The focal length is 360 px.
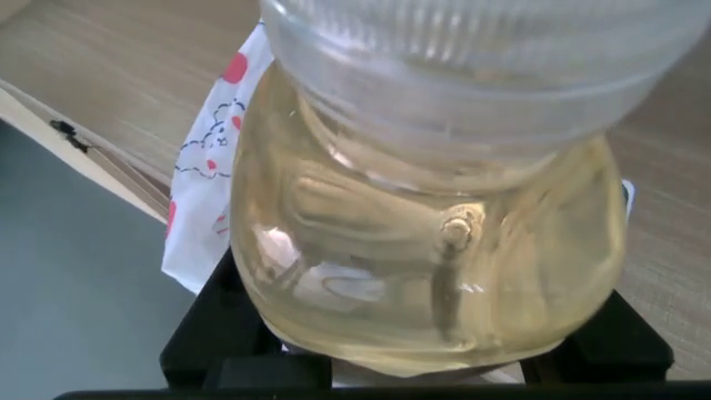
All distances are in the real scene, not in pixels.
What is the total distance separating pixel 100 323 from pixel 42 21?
80.3 cm

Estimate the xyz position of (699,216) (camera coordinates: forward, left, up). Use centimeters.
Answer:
(33.4, -32.3, -1.7)

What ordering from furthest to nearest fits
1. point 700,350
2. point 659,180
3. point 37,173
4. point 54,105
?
point 37,173
point 54,105
point 659,180
point 700,350

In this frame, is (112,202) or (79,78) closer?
(79,78)

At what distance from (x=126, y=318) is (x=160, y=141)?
828 mm

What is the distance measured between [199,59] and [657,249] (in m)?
0.55

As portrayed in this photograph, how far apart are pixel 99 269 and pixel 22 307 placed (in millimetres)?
217

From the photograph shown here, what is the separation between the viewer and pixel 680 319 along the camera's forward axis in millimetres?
289

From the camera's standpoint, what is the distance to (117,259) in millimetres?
1094

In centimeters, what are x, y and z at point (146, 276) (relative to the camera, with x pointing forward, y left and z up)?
(106.0, 61.2, -23.1)

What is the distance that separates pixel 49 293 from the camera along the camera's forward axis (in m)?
1.05

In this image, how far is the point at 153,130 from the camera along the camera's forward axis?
0.41 m

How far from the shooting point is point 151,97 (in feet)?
1.46

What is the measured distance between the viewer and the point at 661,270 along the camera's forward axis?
31.0 centimetres

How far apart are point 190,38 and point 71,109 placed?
175 mm

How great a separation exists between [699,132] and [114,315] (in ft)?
4.20

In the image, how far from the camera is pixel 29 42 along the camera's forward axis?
51.7 centimetres

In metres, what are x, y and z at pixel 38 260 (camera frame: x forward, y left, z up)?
(1.104, 0.972, -0.194)

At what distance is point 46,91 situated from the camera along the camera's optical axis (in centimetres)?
46.2

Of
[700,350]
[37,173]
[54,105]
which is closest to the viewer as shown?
[700,350]

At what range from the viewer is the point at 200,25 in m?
0.51

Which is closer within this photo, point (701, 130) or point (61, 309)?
point (701, 130)
